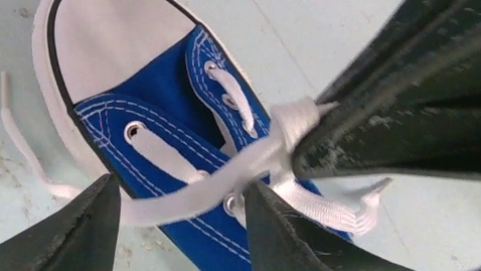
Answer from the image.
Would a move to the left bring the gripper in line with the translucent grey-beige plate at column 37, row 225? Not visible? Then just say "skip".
skip

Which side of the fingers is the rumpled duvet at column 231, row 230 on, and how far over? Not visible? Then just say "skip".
skip

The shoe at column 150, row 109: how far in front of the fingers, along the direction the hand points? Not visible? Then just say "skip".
Estimated 4.0 centimeters.

